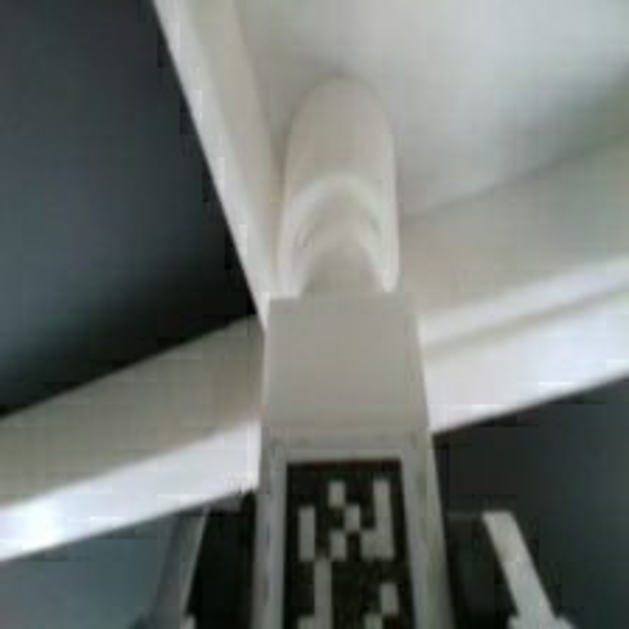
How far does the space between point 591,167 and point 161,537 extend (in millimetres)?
231

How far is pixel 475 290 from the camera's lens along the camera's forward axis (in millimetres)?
132

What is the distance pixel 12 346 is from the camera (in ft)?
0.616

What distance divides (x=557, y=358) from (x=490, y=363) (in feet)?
0.064

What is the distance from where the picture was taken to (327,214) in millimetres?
103

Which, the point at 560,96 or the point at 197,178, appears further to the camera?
the point at 197,178

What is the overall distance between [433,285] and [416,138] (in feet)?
0.084

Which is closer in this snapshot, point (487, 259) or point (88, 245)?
point (487, 259)

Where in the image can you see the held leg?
(343,422)

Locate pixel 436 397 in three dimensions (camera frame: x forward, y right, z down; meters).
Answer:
(0.145, 0.038, 0.016)

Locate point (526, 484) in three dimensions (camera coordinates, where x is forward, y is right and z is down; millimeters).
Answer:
(217, 101, 48)

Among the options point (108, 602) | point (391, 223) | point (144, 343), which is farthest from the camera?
point (108, 602)

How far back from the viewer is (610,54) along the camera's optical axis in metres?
0.122

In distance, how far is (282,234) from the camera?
12.3 centimetres

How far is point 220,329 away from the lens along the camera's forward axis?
180 mm

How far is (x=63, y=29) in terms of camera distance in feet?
0.422

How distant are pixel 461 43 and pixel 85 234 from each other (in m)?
0.132

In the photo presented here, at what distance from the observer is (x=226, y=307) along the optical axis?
0.174m
